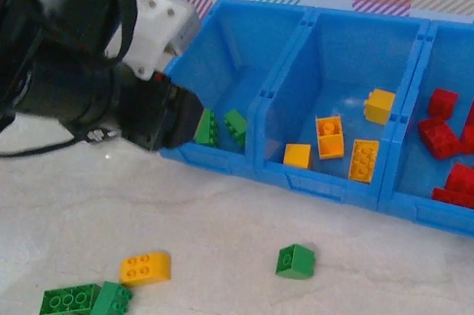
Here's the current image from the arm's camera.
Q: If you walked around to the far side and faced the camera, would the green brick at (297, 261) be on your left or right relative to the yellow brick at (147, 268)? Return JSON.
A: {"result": "left"}
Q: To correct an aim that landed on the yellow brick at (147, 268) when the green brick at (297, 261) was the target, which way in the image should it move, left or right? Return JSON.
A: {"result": "right"}
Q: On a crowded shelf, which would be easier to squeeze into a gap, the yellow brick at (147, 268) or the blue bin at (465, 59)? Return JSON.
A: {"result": "the yellow brick"}
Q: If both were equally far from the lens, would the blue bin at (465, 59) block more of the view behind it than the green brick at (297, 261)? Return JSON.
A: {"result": "yes"}
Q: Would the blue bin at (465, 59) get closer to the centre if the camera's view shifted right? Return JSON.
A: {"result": "yes"}
